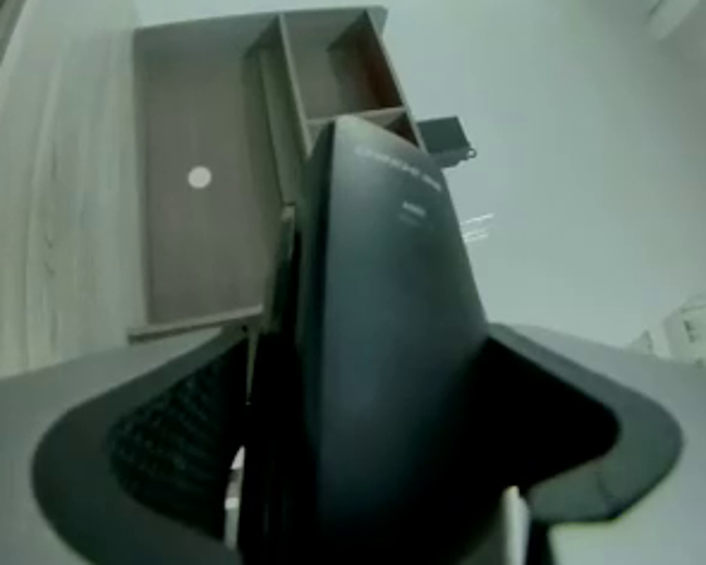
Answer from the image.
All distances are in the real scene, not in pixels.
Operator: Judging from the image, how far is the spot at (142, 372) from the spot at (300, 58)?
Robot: 886 millimeters.
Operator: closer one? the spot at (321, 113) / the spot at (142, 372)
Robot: The spot at (142, 372).
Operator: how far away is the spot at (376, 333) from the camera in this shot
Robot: 99 millimeters.
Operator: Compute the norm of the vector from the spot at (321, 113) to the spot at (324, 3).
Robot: 418 millimeters.
